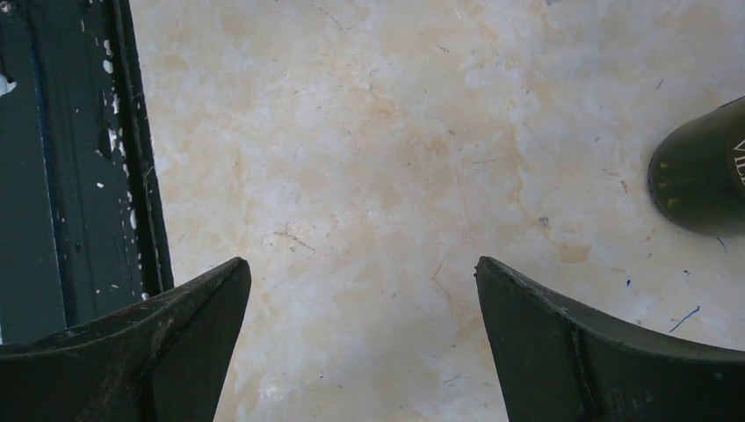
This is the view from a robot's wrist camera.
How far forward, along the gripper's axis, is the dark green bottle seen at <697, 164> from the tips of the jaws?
64 millimeters.

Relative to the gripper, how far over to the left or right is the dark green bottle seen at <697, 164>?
Right 173 millimeters.

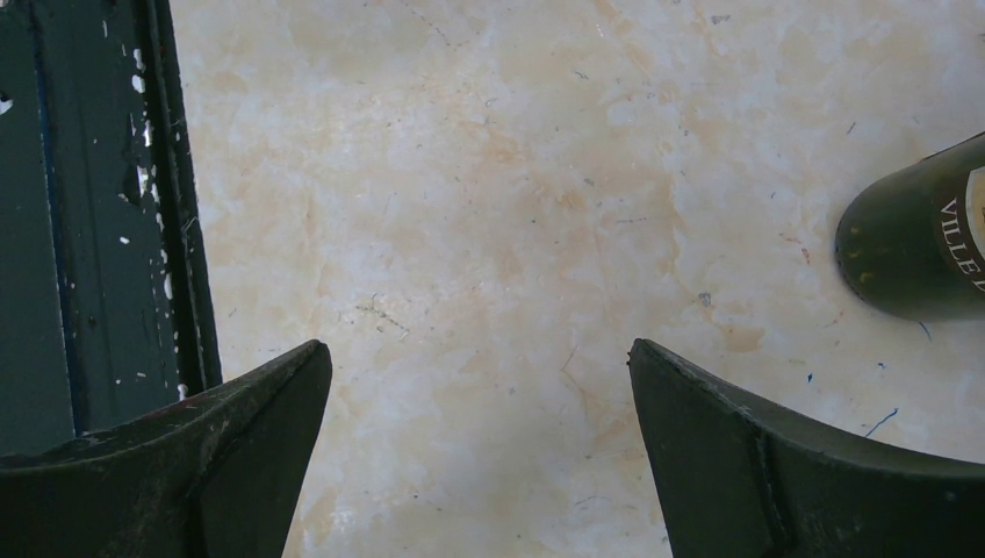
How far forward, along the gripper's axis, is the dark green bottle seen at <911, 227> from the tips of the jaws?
63 millimeters.

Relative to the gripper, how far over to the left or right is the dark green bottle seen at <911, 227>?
Right 171 millimeters.

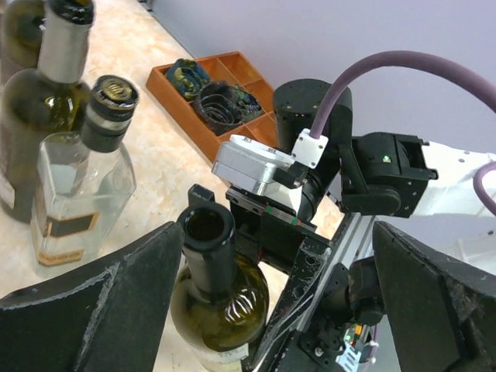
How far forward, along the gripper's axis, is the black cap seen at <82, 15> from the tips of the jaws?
158 millimeters.

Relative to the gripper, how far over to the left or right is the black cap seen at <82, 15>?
Left 135 millimeters.

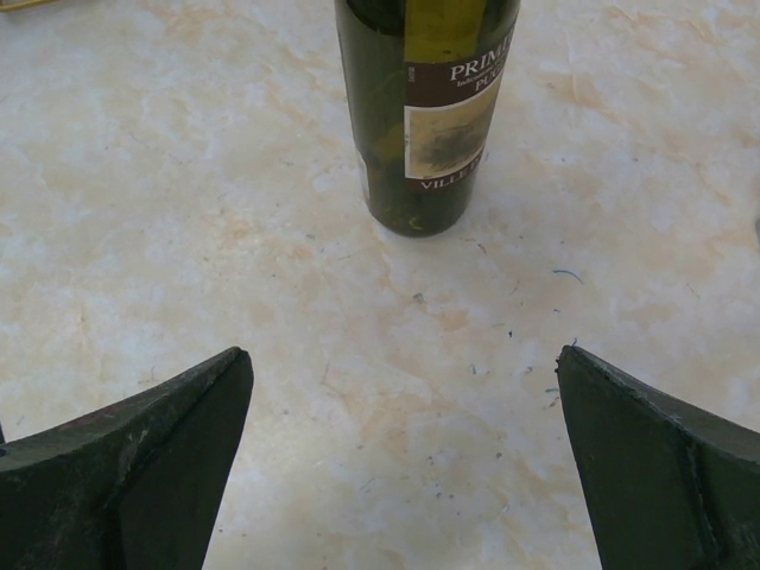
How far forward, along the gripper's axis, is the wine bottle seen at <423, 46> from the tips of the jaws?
109 millimeters.

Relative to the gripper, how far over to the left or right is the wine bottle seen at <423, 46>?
Right 6 millimeters.

